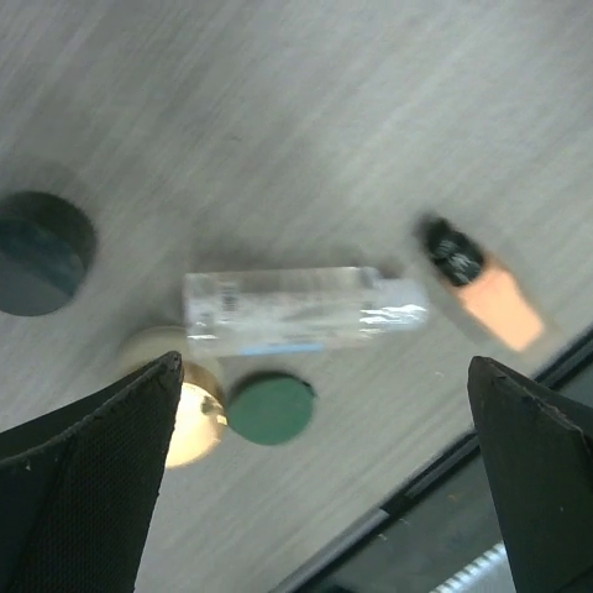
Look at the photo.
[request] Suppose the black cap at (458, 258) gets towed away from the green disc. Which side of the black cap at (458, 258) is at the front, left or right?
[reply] right
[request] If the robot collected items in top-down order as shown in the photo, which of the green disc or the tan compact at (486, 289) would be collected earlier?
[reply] the tan compact
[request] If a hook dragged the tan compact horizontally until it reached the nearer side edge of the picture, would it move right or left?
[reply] right
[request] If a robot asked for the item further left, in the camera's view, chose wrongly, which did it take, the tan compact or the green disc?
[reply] the tan compact
